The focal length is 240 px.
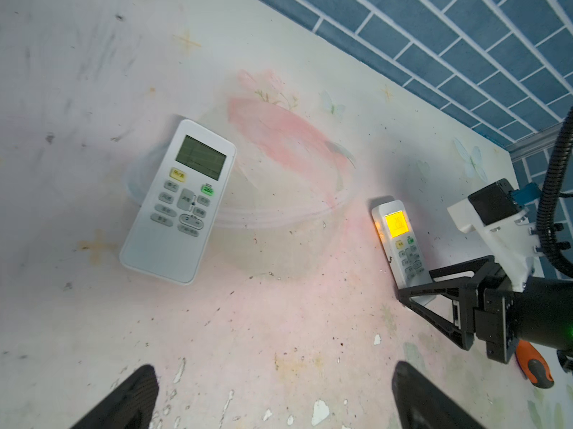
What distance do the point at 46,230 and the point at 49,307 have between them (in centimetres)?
5.0

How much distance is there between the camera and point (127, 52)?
22.8cm

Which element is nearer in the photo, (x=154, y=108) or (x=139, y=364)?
(x=139, y=364)

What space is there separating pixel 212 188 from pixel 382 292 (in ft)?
0.763

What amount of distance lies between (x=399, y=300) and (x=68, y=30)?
42.3 centimetres

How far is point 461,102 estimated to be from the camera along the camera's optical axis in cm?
56.5

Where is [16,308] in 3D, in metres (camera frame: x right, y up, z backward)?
(-0.171, -0.055, -0.138)

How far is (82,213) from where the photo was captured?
0.171 meters

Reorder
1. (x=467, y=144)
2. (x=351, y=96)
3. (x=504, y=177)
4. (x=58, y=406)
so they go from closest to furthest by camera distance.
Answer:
(x=58, y=406)
(x=351, y=96)
(x=467, y=144)
(x=504, y=177)

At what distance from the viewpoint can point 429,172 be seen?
441 millimetres

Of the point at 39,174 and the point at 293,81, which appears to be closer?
the point at 39,174

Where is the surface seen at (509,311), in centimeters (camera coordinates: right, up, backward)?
(19.9, -8.2, -22.2)

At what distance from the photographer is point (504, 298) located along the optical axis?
0.217 metres

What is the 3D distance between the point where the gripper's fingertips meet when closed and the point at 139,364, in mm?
128

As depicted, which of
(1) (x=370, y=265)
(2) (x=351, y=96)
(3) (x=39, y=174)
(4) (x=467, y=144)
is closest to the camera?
(3) (x=39, y=174)

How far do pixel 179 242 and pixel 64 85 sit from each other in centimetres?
15.1

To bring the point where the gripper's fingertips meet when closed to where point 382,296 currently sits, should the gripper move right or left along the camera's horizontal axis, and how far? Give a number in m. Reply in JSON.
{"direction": "right", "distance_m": 0.124}

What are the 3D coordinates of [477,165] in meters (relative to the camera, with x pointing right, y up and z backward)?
(0.403, 0.094, -0.548)

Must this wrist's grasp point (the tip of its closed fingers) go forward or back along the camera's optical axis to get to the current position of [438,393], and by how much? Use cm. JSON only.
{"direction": "back", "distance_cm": 1.7}

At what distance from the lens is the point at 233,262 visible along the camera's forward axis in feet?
0.711

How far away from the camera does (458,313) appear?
0.255 metres

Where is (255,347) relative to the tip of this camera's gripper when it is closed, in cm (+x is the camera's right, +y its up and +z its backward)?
(-2.1, -5.2, -11.4)

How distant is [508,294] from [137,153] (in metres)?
0.348

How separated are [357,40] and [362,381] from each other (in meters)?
0.480

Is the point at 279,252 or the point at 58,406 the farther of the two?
the point at 279,252

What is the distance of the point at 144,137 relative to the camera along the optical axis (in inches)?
8.32

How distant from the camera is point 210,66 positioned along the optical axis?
271 mm
